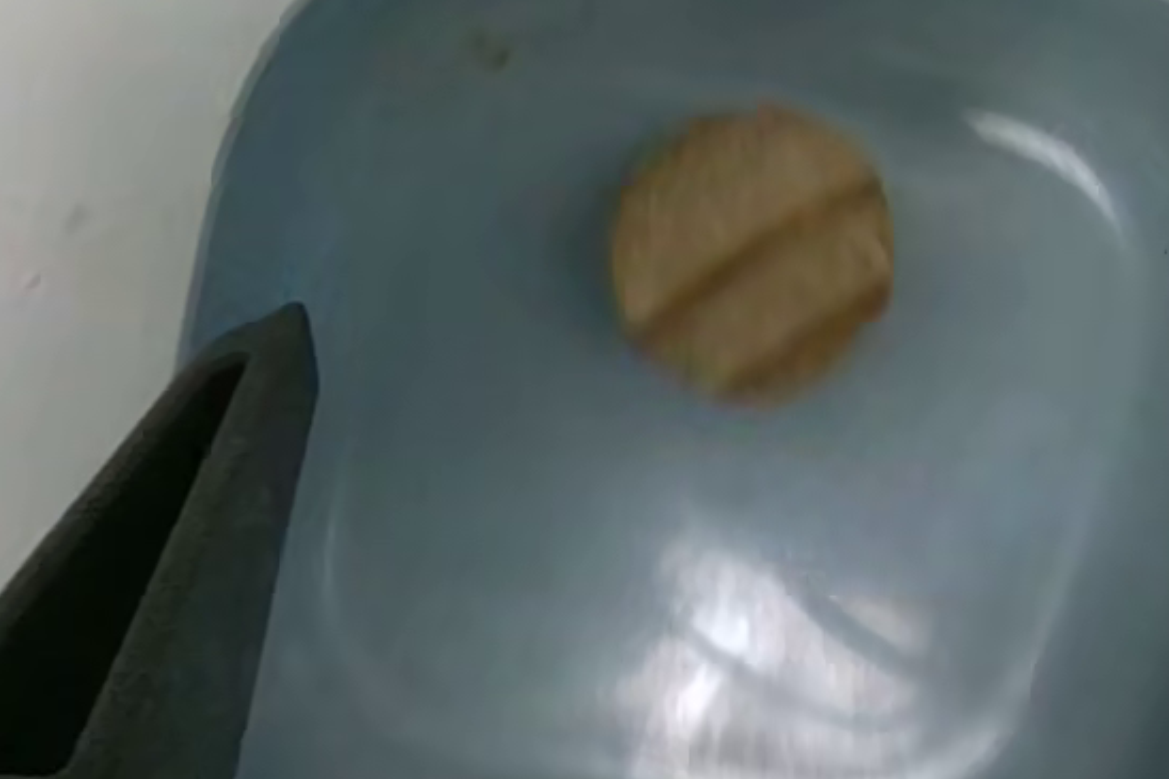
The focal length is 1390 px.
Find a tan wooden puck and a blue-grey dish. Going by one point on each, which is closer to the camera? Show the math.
Tan wooden puck: at (754, 257), depth ≈ 16.0 cm
Blue-grey dish: at (794, 752), depth ≈ 19.3 cm
Comparison: 16.0 < 19.3
Answer: tan wooden puck
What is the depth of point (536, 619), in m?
0.188
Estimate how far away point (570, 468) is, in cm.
18.5
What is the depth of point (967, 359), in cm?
18.6
